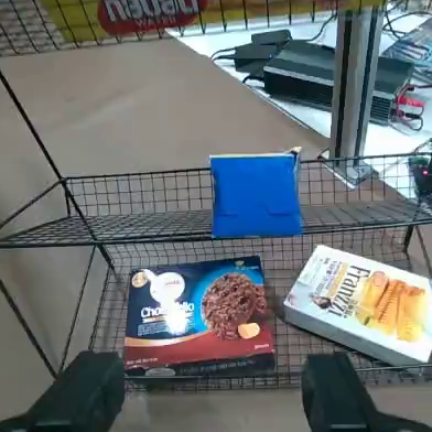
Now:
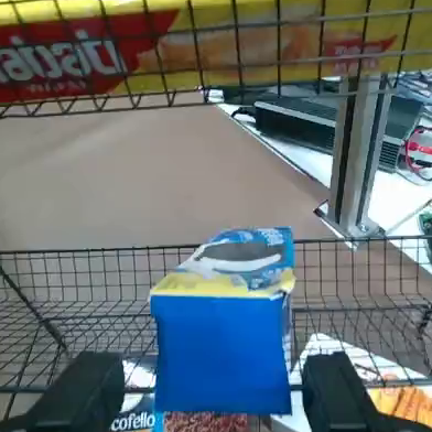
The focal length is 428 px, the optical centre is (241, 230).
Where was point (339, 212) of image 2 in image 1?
[339, 152]
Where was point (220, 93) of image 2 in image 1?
[233, 62]
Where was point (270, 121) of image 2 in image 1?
[277, 85]
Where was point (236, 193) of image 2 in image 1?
[249, 145]
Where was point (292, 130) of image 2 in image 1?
[297, 91]
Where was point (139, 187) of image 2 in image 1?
[164, 143]
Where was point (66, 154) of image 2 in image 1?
[98, 118]
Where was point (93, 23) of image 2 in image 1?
out of view
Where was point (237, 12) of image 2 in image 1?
out of view
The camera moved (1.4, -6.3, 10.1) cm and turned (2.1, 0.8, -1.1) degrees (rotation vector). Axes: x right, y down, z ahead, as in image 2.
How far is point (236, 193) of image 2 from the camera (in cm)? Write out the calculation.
Same point in image 1: (249, 145)
Lens distortion: small
Without the rotation = (249, 145) rotated by (-2.1, -0.8, 1.1) degrees = (244, 161)
Shift in y = 161 - 193 = -32 px
Pixels from centre = 161 - 230 = -69 px
Depth = (focal length * move down - pixels from centre * move ahead) / shift = (428 * (-6.3) - (-69) * 10.1) / (-32) = (-2696.4 - (-696.9)) / (-32) = -1999.5 / (-32) = 62.5 cm
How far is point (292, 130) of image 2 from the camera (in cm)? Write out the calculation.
Same point in image 1: (297, 91)
Lens distortion: small
Without the rotation = (297, 91) rotated by (-2.1, -0.8, 1.1) degrees = (293, 109)
Shift in y = 109 - 130 = -21 px
Pixels from centre = 109 - 230 = -121 px
Depth = (focal length * move down - pixels from centre * move ahead) / shift = (428 * (-6.3) - (-121) * 10.1) / (-21) = (-2696.4 - (-1222.1)) / (-21) = -1474.3 / (-21) = 70.2 cm
